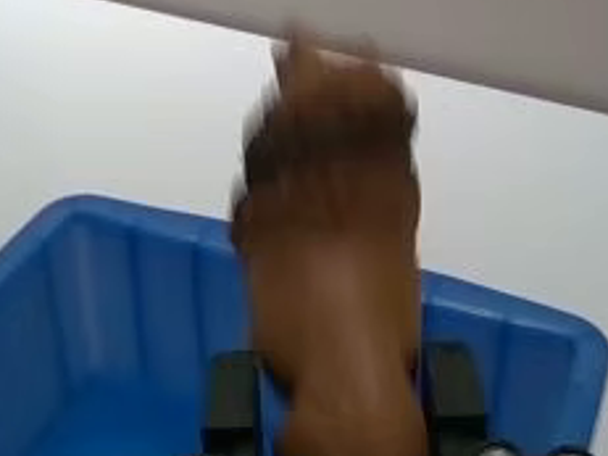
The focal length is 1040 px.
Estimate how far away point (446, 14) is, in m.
0.550
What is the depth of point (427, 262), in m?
0.427
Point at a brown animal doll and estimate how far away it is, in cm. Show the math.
Location: (330, 201)
Edge pixels: (251, 317), (420, 310)
Size in the image = sqrt((420 - 251)^2 + (317 - 310)^2) = 169 px
Physical size: about 2.6 cm
Depth = focal length * physical size / size in the image = 1040 * 2.6 / 169 = 16.0 cm
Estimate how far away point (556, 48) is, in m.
0.532
